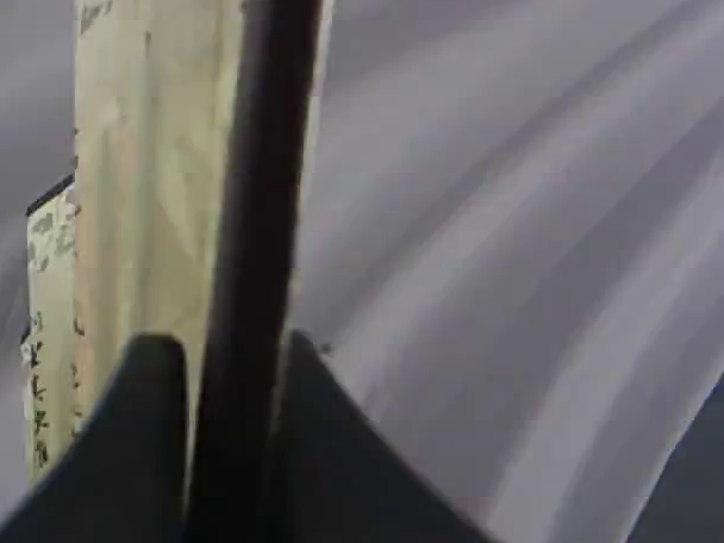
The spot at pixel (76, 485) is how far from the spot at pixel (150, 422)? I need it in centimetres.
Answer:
roughly 1.2 centimetres
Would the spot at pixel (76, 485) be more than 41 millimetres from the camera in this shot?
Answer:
yes
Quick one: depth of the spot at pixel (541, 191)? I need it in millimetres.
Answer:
roughly 1297 millimetres
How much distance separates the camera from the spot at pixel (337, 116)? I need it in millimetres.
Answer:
roughly 1218 millimetres
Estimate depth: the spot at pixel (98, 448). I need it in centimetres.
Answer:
roughly 9.0 centimetres
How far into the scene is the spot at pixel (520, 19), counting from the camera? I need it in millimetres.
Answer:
roughly 1185 millimetres
